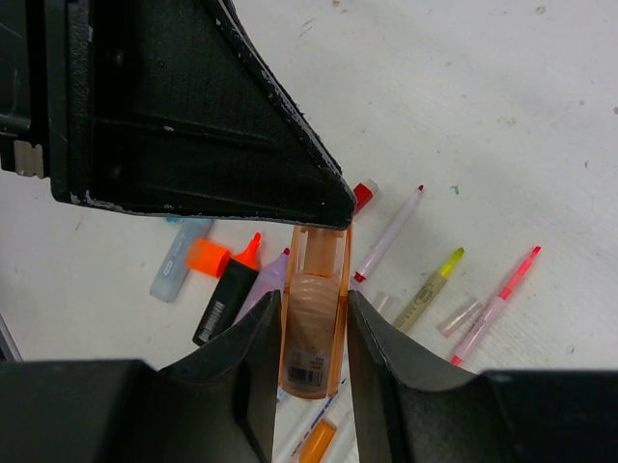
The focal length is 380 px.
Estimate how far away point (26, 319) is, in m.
0.37
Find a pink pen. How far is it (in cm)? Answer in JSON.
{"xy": [496, 306], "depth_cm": 24.8}
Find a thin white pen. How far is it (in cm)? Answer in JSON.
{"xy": [380, 246], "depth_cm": 28.8}
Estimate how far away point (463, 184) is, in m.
0.28
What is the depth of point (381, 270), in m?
0.28
